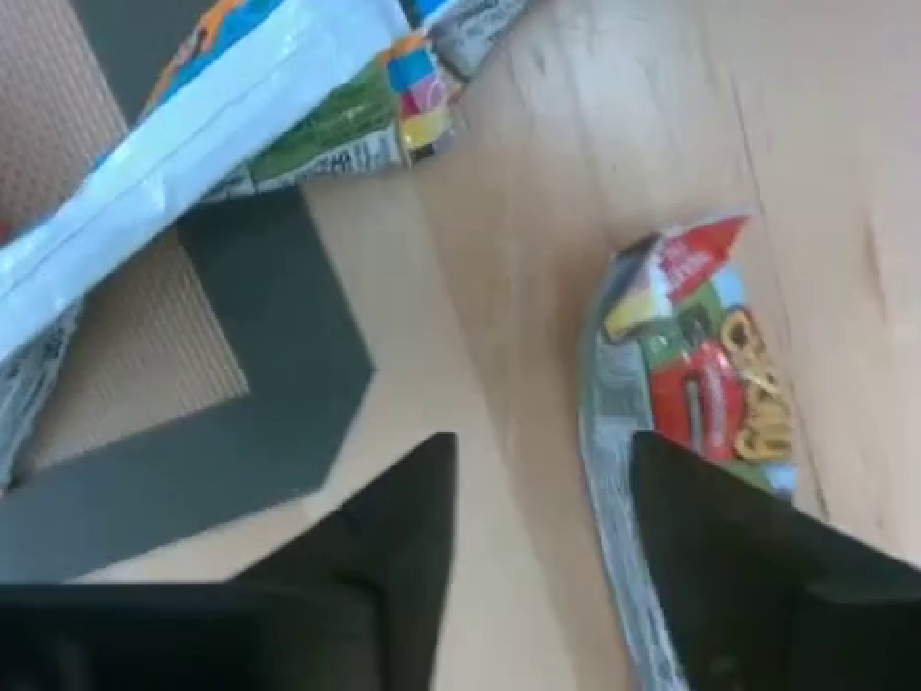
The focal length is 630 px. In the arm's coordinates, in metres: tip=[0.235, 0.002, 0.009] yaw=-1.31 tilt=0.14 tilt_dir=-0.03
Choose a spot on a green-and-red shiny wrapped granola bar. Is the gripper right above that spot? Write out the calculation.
Green-and-red shiny wrapped granola bar: pixel (699, 411)
Where the gripper would land: (531, 410)
Offset right in the picture ~ 0.027 m
Offset up in the picture ~ 0.008 m
Picture right, in the arm's axes = (cos(yaw), sin(yaw)) = (cos(-1.31), sin(-1.31)) = (0.258, -0.966)
Picture up, in the arm's axes = (-sin(yaw), cos(yaw)) = (0.966, 0.258)
Move = offset right * picture right + offset up * picture up = 0.027 * (0.258, -0.966) + 0.008 * (0.966, 0.258) = (0.015, -0.024) m
Goal = tip + move = (0.235, 0.002) + (0.015, -0.024) = (0.250, -0.022) m
Length of the move = sqrt(0.015**2 + (-0.024)**2) = 0.028 m
Lined up (within 0.02 m)? 0.028 >= 0.02, so no
